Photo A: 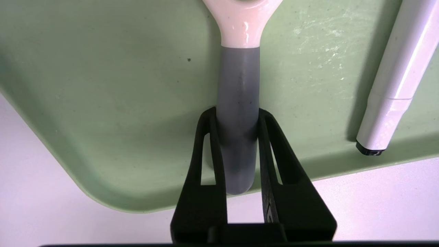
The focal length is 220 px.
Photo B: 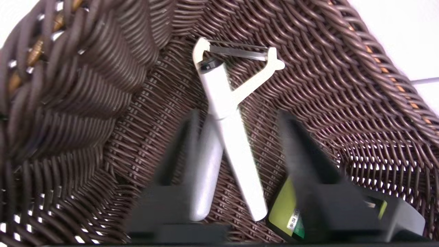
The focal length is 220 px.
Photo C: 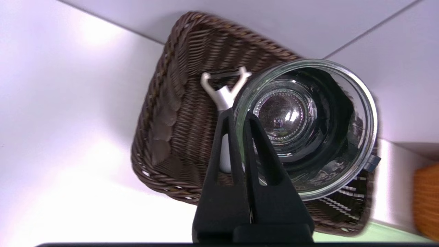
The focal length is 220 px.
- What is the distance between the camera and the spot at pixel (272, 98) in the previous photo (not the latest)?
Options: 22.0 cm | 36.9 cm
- 22.0 cm
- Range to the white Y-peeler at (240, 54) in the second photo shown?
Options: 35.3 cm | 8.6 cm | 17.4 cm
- 17.4 cm
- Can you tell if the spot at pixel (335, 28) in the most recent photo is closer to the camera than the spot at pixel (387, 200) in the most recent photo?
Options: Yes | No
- Yes
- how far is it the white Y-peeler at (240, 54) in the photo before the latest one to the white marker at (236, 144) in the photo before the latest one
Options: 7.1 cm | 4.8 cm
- 7.1 cm
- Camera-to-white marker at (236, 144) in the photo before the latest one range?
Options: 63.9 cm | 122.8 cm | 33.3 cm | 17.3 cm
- 17.3 cm
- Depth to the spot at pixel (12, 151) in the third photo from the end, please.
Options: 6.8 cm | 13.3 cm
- 13.3 cm
